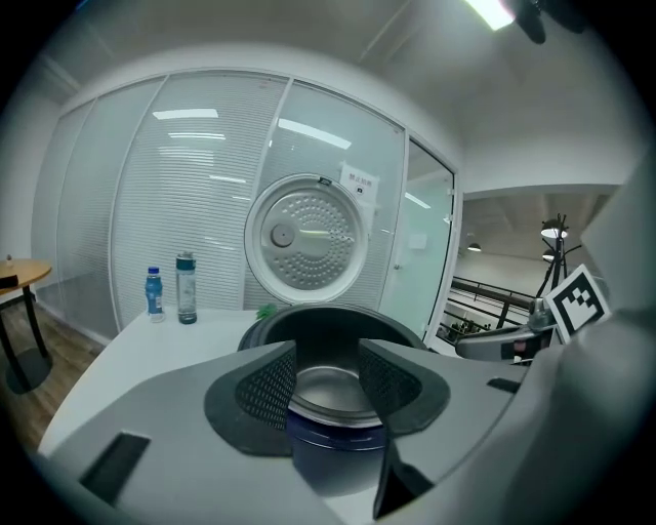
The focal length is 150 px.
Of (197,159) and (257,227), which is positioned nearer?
(257,227)

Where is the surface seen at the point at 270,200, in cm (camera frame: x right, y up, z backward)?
(-10.1, 11.4, -25.6)

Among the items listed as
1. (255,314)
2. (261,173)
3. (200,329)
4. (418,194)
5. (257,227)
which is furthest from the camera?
(418,194)

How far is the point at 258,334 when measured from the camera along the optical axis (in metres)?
0.194

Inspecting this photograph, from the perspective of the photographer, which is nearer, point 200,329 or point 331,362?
point 331,362

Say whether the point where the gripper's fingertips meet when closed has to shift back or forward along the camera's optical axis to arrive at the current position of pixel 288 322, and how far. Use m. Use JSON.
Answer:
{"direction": "forward", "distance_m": 0.154}

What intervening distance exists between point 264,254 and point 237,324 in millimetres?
440

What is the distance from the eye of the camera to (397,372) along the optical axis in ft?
0.218

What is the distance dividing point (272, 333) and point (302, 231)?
0.193m

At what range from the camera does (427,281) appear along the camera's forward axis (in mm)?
1676

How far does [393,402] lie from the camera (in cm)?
6.6

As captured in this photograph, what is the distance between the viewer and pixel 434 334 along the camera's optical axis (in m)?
1.634

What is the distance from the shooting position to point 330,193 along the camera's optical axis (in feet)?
1.026

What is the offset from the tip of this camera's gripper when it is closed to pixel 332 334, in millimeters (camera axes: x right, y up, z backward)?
(4, -89, -188)

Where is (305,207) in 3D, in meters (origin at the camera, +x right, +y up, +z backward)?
(-0.041, 0.114, -0.298)

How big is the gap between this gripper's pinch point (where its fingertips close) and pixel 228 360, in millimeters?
75

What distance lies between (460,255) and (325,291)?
18.290ft

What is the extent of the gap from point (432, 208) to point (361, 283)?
46.98 inches

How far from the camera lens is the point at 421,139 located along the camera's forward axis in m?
1.192

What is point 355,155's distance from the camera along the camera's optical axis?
100.5 cm

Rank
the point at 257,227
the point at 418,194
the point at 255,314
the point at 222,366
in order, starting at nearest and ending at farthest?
the point at 222,366 → the point at 257,227 → the point at 255,314 → the point at 418,194

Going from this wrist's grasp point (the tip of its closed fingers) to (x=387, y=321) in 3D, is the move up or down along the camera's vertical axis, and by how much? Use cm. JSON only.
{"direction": "down", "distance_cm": 5.3}

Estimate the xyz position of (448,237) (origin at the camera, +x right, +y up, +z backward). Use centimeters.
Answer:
(147.4, 33.0, -158.8)

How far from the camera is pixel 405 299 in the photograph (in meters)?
1.801

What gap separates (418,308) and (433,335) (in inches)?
16.46

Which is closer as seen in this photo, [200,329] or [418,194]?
[200,329]

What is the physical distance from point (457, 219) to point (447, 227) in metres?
0.169
